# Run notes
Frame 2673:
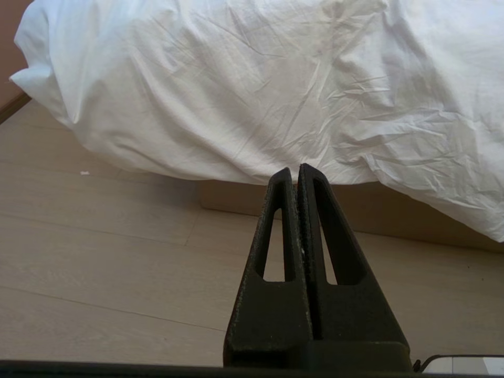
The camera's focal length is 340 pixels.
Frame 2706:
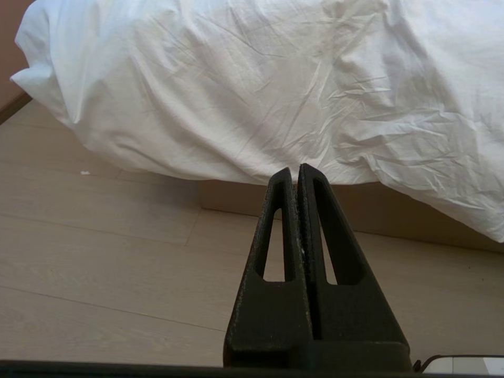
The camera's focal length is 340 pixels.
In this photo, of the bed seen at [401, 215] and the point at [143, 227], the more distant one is the point at [143, 227].
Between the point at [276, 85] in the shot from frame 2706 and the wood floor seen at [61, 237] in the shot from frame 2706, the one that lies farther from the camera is the wood floor seen at [61, 237] in the shot from frame 2706.
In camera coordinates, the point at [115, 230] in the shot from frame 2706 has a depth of 966 mm.
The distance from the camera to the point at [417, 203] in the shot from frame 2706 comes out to 797 mm.
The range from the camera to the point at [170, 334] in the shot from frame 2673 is 757 mm.
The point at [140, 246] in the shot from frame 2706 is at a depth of 922 mm.
